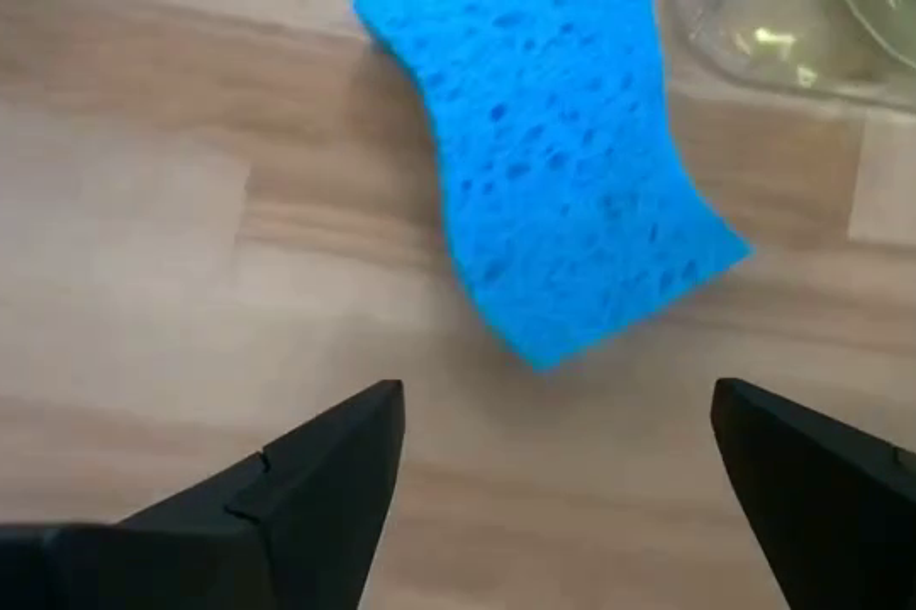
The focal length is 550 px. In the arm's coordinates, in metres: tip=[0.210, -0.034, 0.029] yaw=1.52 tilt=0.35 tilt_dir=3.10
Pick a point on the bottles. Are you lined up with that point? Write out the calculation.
Bottles: pixel (845, 41)
Spot straight below the gripper: (554, 368)
Error right in the picture ≈ 0.083 m
Error up in the picture ≈ 0.094 m
Picture right, in the arm's axes = (cos(yaw), sin(yaw)) = (cos(1.52), sin(1.52)) = (0.051, 0.999)
Picture up, in the arm's axes = (-sin(yaw), cos(yaw)) = (-0.999, 0.051)
Move = error right × picture right + error up × picture up = 0.083 × (0.051, 0.999) + 0.094 × (-0.999, 0.051) = (-0.090, 0.088) m
Goal = tip + move = (0.210, -0.034) + (-0.090, 0.088) = (0.120, 0.054) m
Distance to move = √((-0.090)² + 0.088²) = 0.126 m
Lined up (within 0.02 m)? 0.126 ≥ 0.02, so no
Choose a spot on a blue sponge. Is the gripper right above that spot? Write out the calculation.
Blue sponge: pixel (557, 170)
Spot straight below the gripper: (554, 368)
Error right in the picture ≈ -0.001 m
Error up in the picture ≈ 0.053 m
Picture right, in the arm's axes = (cos(yaw), sin(yaw)) = (cos(1.52), sin(1.52)) = (0.051, 0.999)
Picture up, in the arm's axes = (-sin(yaw), cos(yaw)) = (-0.999, 0.051)
Move = error right × picture right + error up × picture up = -0.001 × (0.051, 0.999) + 0.053 × (-0.999, 0.051) = (-0.053, 0.002) m
Goal = tip + move = (0.210, -0.034) + (-0.053, 0.002) = (0.157, -0.032) m
Distance to move = √((-0.053)² + 0.002²) = 0.053 m
Lined up (within 0.02 m)? 0.053 ≥ 0.02, so no
